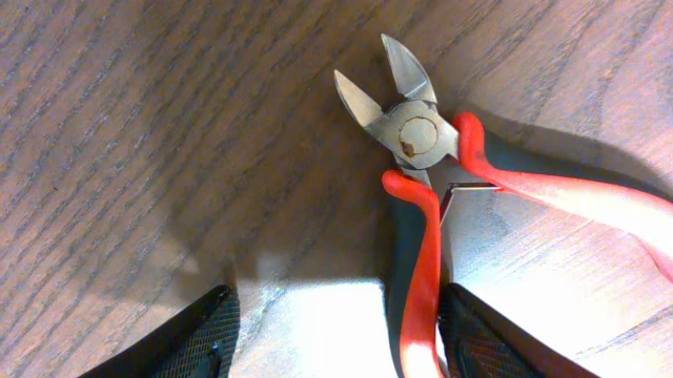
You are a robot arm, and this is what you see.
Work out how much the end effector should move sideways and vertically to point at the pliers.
right: 5.9 centimeters / up: 3.9 centimeters
